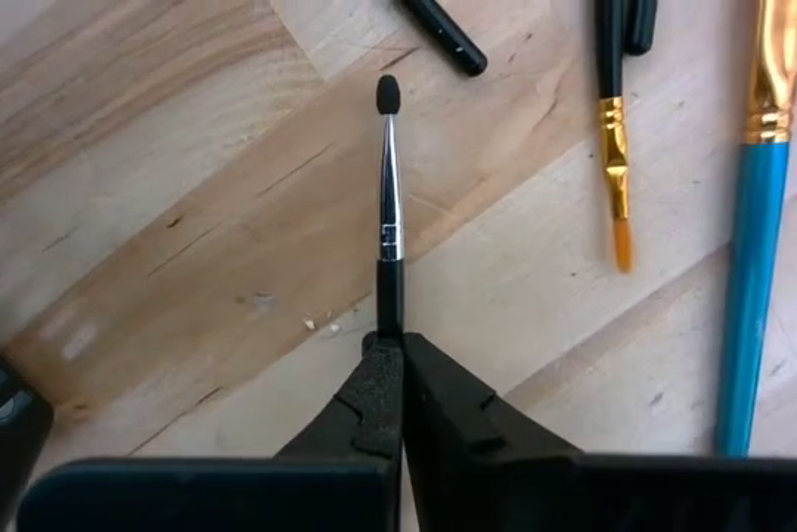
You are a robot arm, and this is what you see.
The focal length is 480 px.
- If you scanned the image starting at its left edge, which would you reach last, the blue-handled brush at column 749, row 296 or the thin black paintbrush at column 388, row 222?
- The blue-handled brush.
- In photo terms, if a rope tied to the blue-handled brush at column 749, row 296 is pulled rightwards, does the blue-handled brush at column 749, row 296 move away from the centre or toward the centre?
- Away from the centre.
